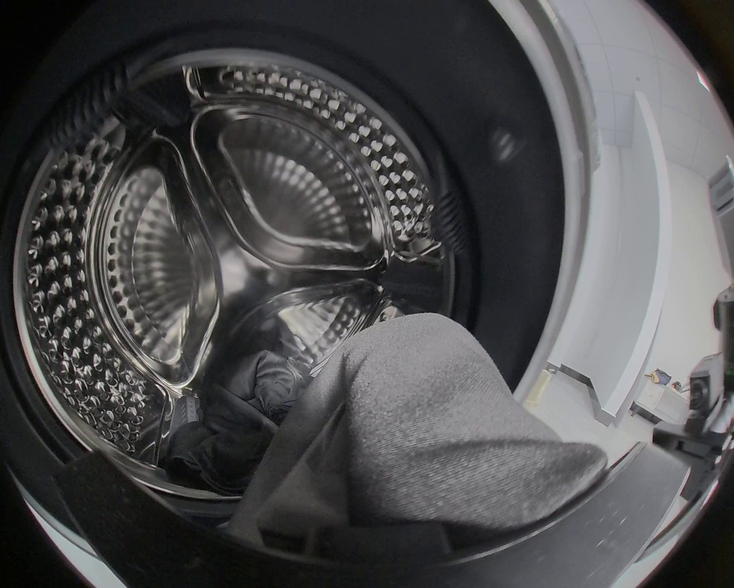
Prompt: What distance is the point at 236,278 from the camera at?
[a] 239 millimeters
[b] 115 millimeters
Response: [a] 239 millimeters

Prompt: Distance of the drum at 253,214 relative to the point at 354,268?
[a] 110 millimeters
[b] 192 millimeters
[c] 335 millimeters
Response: [b] 192 millimeters

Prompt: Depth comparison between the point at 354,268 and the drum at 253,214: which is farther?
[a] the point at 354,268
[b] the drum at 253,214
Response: [a] the point at 354,268

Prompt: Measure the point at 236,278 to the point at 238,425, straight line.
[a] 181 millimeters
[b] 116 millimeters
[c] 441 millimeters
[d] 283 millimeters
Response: [a] 181 millimeters

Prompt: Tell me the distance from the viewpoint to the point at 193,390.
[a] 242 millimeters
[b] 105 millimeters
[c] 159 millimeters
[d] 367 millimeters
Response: [a] 242 millimeters

